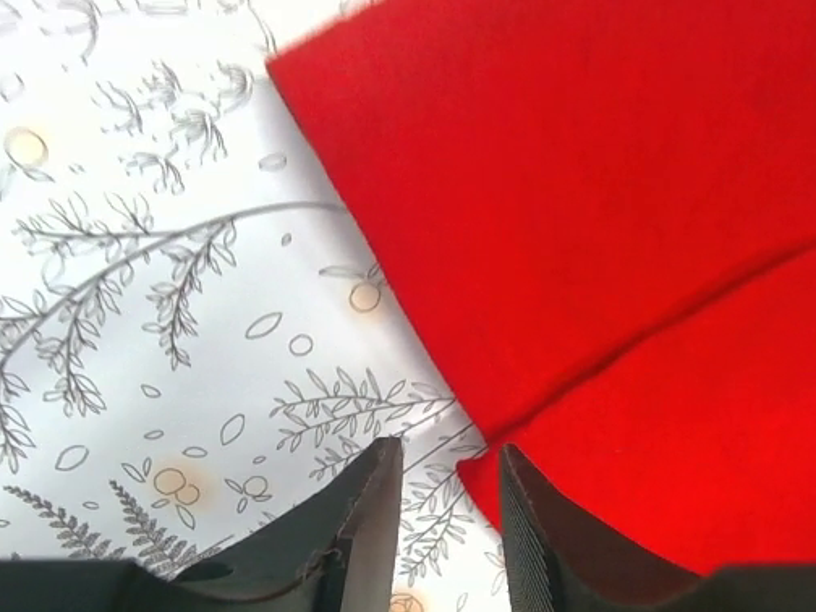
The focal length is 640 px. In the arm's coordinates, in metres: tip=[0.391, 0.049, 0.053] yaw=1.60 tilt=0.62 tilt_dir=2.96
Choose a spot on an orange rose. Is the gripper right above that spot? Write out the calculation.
Orange rose: pixel (407, 611)
Going straight down, the gripper lands at: (426, 403)
Offset right in the picture ≈ -0.007 m
Offset up in the picture ≈ -0.072 m
Picture right, in the arm's axes = (cos(yaw), sin(yaw)) = (cos(1.60), sin(1.60)) = (-0.029, 1.000)
Picture up, in the arm's axes = (-sin(yaw), cos(yaw)) = (-1.000, -0.029)
Move = offset right × picture right + offset up × picture up = -0.007 × (-0.029, 1.000) + (-0.072) × (-1.000, -0.029) = (0.072, -0.005) m
New position = tip + move = (0.391, 0.049) + (0.072, -0.005) = (0.463, 0.044) m
Distance to move = √(0.072² + (-0.005)²) = 0.072 m
Lined up (within 0.02 m)? 0.072 ≥ 0.02, so no
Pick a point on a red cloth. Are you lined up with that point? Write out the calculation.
Red cloth: pixel (669, 219)
Going straight down, the gripper lands at: (426, 403)
Offset right in the picture ≈ 0.068 m
Offset up in the picture ≈ 0.053 m
Picture right, in the arm's axes = (cos(yaw), sin(yaw)) = (cos(1.60), sin(1.60)) = (-0.029, 1.000)
Picture up, in the arm's axes = (-sin(yaw), cos(yaw)) = (-1.000, -0.029)
Move = offset right × picture right + offset up × picture up = 0.068 × (-0.029, 1.000) + 0.053 × (-1.000, -0.029) = (-0.055, 0.066) m
New position = tip + move = (0.391, 0.049) + (-0.055, 0.066) = (0.336, 0.115) m
Distance to move = √((-0.055)² + 0.066²) = 0.086 m
Lined up (within 0.02 m)? 0.086 ≥ 0.02, so no
